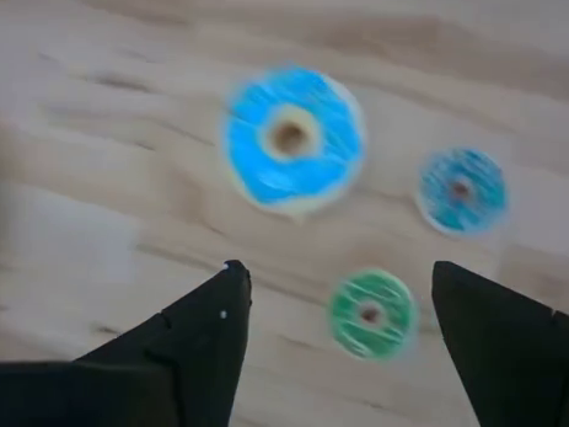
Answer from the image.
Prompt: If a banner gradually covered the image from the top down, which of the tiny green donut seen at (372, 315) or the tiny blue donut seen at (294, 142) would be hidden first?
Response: the tiny blue donut

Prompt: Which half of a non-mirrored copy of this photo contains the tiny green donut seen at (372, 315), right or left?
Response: right

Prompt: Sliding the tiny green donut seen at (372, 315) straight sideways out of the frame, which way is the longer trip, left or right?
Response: left

